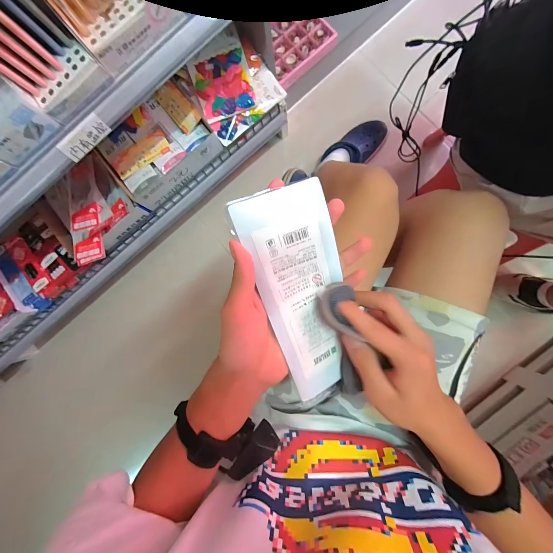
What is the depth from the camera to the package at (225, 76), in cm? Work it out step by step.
Edge pixels: (213, 39), (237, 114)
Actual size across the view: about 20.7 cm
Size in pixels = sqrt((237 - 213)^2 + (114 - 39)^2) = 79 px
Focal length: about 260 px
Distance = focal length * actual size / size in pixels = 260 * 20.7 / 79 = 68.1 cm
